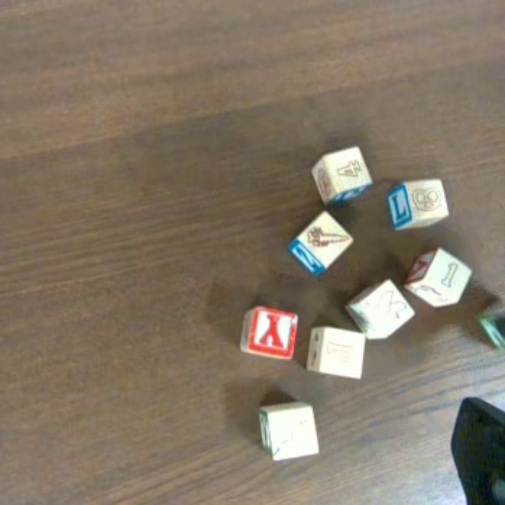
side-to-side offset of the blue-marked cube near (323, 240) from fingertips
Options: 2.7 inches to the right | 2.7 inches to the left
2.7 inches to the right

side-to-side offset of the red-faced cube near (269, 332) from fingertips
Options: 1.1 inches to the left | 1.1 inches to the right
1.1 inches to the right

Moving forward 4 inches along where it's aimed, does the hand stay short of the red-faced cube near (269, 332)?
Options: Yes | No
Yes

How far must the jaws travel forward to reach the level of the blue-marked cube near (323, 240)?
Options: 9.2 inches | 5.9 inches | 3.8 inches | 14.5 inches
9.2 inches

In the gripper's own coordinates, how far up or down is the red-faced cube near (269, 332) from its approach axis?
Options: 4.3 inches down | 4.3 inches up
4.3 inches down

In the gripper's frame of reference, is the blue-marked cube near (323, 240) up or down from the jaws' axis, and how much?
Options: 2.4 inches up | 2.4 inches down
2.4 inches down

